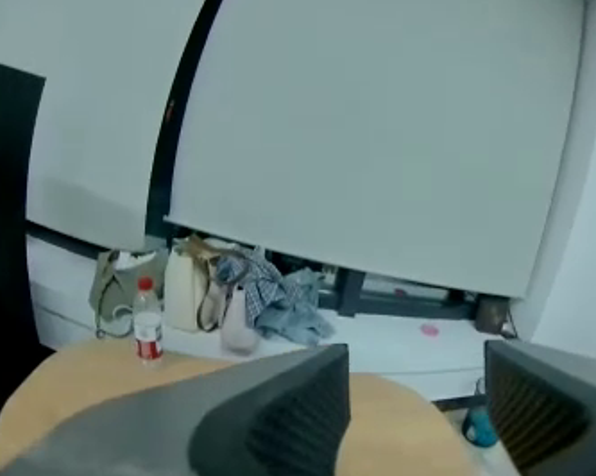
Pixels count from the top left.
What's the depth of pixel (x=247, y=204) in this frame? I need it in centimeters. Maybe 109.5 centimeters.
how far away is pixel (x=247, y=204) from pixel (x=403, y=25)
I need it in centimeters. About 94.0 centimeters, straight-line.
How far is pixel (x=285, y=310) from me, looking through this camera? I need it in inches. 38.0 inches.
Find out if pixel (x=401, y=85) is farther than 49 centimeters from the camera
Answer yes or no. yes
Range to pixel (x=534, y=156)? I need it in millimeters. 881 millimeters, roughly.
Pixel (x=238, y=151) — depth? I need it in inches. It's about 40.8 inches away.
